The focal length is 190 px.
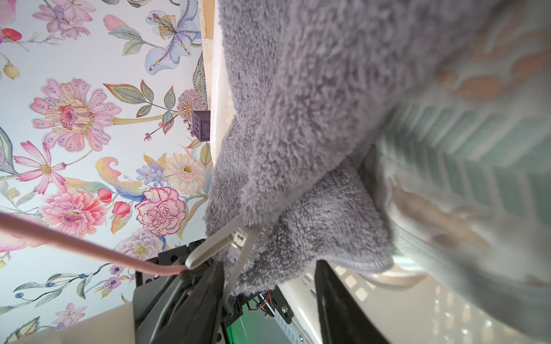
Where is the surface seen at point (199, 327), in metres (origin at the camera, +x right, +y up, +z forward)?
(-0.023, -0.049, 0.062)

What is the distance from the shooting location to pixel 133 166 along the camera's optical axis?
52.2 cm

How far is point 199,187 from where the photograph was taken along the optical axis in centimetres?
64.5

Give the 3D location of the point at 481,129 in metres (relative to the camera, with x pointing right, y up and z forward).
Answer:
(0.073, 0.011, 0.066)

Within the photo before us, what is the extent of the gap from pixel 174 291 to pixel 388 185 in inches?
5.38

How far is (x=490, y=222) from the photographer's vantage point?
2.72 inches

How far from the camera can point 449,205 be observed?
8.0 cm

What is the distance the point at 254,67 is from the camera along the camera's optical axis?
0.320ft

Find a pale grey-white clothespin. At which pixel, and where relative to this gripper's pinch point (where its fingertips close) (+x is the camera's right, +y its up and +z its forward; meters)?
[219,245], offset (-0.029, 0.008, 0.013)

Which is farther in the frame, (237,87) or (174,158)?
(174,158)

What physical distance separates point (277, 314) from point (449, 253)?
0.417 meters

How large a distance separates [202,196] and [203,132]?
0.880 feet

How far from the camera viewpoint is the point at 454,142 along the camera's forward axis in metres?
0.074

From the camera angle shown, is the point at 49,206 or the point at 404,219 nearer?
the point at 404,219

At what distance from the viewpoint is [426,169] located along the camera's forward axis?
0.280 ft

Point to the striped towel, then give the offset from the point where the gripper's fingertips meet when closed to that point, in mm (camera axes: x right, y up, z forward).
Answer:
(462, 149), offset (72, 56, -24)

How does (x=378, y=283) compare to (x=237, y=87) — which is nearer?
(x=237, y=87)

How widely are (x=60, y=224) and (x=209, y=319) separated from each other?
24.25 inches

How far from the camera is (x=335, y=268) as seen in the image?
6.43 inches

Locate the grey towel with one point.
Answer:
[298,89]
